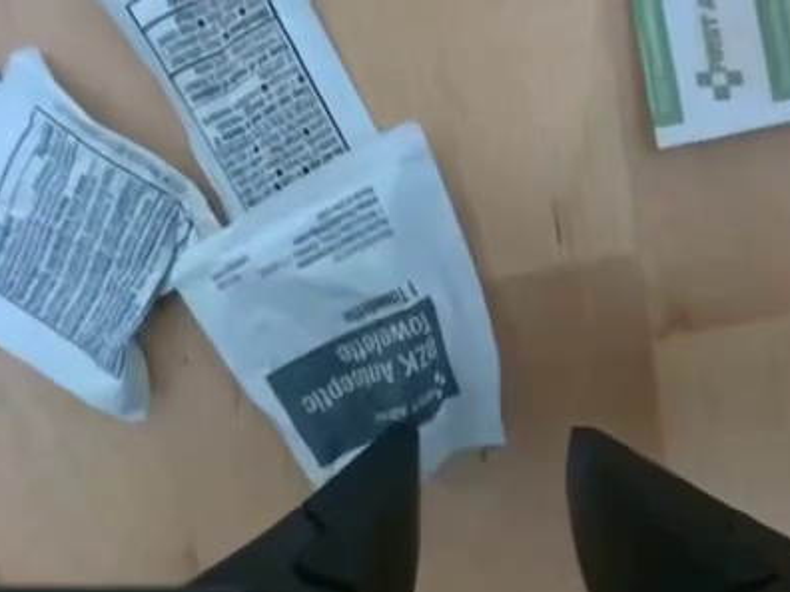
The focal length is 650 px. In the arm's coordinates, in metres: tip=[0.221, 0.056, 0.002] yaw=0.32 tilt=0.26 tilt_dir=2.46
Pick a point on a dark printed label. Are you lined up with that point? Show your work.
Dark printed label: pixel (364, 383)
Spot straight below the gripper: (503, 466)
Offset right in the image ≈ -0.024 m
Offset up in the image ≈ 0.014 m
Image right, in the arm's axes = (cos(yaw), sin(yaw)) = (cos(0.32), sin(0.32)) = (0.949, 0.315)
Image up, in the arm's axes = (-sin(yaw), cos(yaw)) = (-0.315, 0.949)
Move = offset right × image right + offset up × image up = -0.024 × (0.949, 0.315) + 0.014 × (-0.315, 0.949) = (-0.027, 0.006) m
New position = tip + move = (0.221, 0.056) + (-0.027, 0.006) = (0.194, 0.062) m
Length of the move = √((-0.027)² + 0.006²) = 0.028 m
Lined up (within 0.02 m)? 0.028 ≥ 0.02, so no
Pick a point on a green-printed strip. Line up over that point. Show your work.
Green-printed strip: pixel (765, 58)
Spot straight below the gripper: (503, 466)
Offset right in the image ≈ 0.037 m
Offset up in the image ≈ 0.065 m
Image right, in the arm's axes = (cos(yaw), sin(yaw)) = (cos(0.32), sin(0.32)) = (0.949, 0.315)
Image up, in the arm's axes = (-sin(yaw), cos(yaw)) = (-0.315, 0.949)
Move = offset right × image right + offset up × image up = 0.037 × (0.949, 0.315) + 0.065 × (-0.315, 0.949) = (0.015, 0.073) m
New position = tip + move = (0.221, 0.056) + (0.015, 0.073) = (0.236, 0.129) m
Length of the move = √(0.015² + 0.073²) = 0.075 m
Lined up already (within 0.02 m)? 0.075 ≥ 0.02, so no
